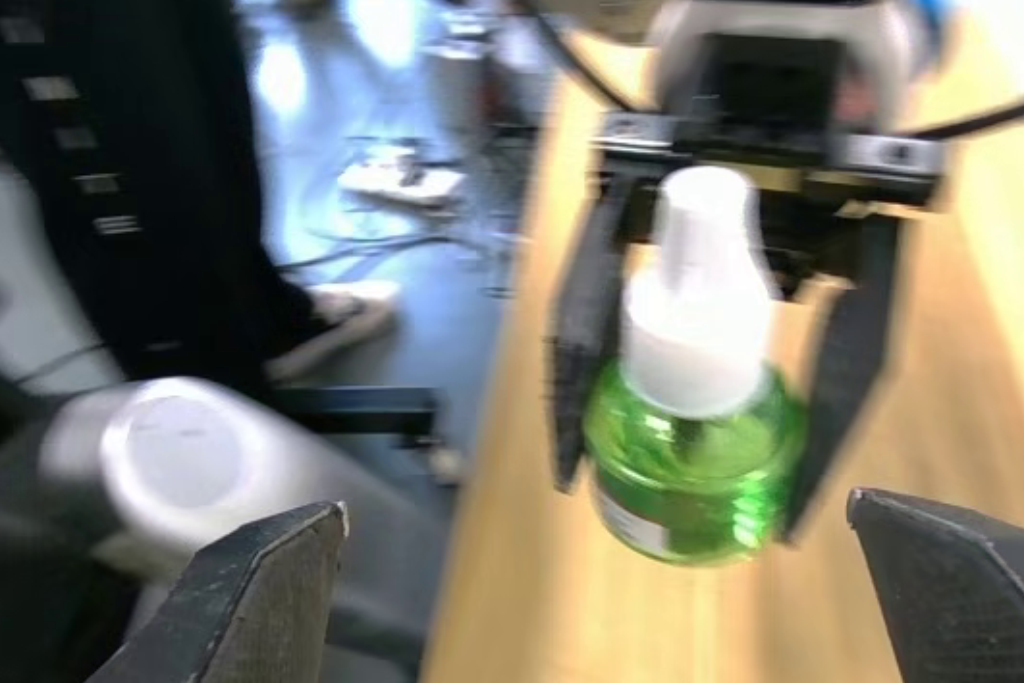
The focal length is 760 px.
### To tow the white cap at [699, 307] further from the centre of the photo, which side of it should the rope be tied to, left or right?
Right.

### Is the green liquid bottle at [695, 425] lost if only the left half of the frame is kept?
Yes.

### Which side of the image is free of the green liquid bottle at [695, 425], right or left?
Left.

